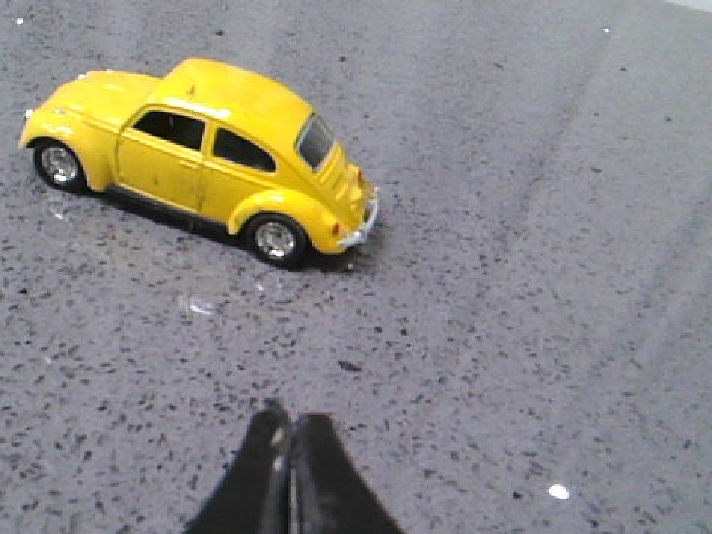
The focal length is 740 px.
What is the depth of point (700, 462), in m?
0.19
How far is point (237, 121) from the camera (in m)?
0.20
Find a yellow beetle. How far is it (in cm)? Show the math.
Location: (216, 142)
Edge pixels: (54, 94), (376, 208)
Span in pixels = sqrt((376 - 54)**2 + (208 - 94)**2) = 342 px
Physical span ~ 10.4 cm
Depth = focal length * physical span / span in pixels = 740 * 10.4 / 342 = 22.5 cm
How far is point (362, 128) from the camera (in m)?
0.30
